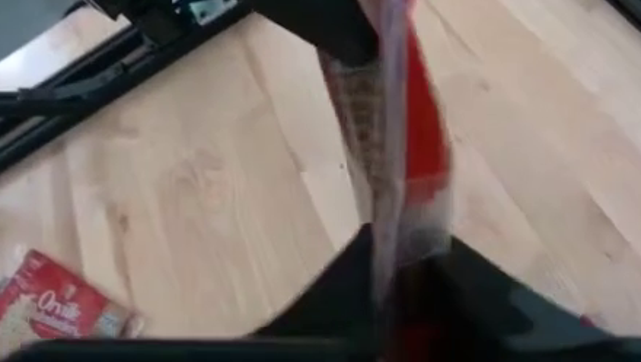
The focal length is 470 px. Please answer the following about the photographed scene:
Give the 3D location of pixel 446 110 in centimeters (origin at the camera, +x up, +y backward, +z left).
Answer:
(6.0, -39.3, -10.7)

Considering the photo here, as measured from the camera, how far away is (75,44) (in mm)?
597

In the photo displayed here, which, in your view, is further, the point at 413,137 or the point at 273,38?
the point at 273,38

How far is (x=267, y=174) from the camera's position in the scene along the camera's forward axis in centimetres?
43.6

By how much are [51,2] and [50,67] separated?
184.0 centimetres

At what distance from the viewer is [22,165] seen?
56.5 centimetres

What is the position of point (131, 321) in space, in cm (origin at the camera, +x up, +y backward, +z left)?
(-12.3, -42.9, 16.6)

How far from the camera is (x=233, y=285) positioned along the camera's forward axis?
1.340 feet

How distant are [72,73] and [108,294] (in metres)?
0.266

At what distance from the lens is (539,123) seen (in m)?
0.359

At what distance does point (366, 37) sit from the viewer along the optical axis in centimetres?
7.3

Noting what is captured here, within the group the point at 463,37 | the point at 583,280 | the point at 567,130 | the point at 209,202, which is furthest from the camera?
the point at 209,202

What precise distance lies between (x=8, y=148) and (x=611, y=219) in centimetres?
61.6

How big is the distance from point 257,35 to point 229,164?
149 mm

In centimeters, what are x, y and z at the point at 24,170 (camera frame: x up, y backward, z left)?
(1.3, -56.1, 34.2)

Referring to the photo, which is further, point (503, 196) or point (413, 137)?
point (503, 196)

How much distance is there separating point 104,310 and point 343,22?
43.0 centimetres

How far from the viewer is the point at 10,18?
2.165m

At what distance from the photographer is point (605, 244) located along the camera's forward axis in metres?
0.313

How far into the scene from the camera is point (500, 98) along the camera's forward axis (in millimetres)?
378

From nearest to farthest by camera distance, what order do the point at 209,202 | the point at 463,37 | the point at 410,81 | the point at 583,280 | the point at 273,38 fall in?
the point at 410,81
the point at 583,280
the point at 463,37
the point at 209,202
the point at 273,38

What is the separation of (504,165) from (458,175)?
3.6 cm

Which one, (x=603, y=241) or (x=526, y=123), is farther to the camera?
(x=526, y=123)
